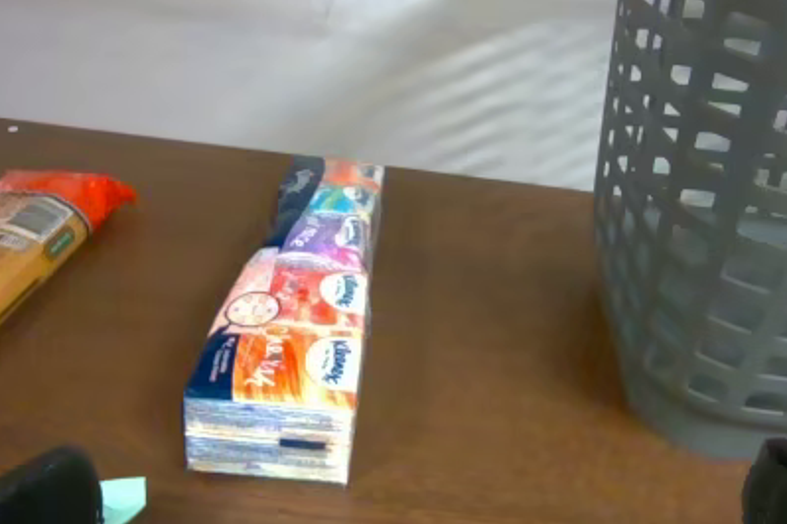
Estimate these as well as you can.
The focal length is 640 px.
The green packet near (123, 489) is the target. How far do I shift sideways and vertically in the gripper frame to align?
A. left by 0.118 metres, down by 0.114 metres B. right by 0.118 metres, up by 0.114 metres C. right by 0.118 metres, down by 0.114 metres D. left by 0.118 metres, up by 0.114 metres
A.
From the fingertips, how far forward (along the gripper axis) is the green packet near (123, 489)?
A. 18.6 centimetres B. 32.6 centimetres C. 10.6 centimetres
C.
